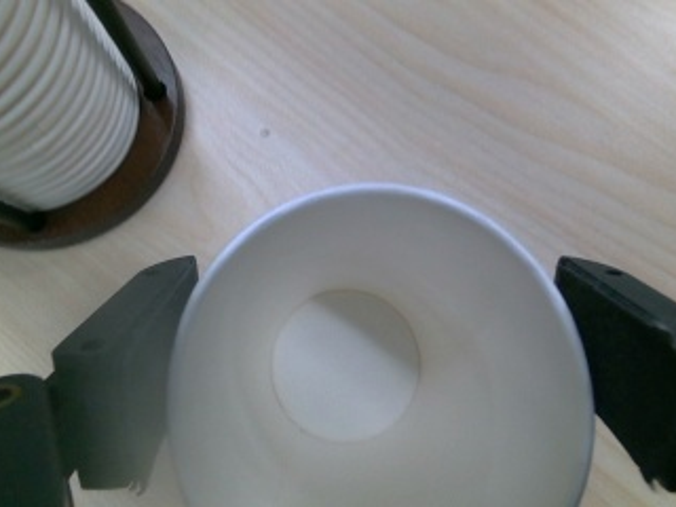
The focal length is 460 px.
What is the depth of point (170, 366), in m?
0.079
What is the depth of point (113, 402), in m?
0.065
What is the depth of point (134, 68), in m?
0.149
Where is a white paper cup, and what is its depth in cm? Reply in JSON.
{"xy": [379, 379], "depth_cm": 15.4}
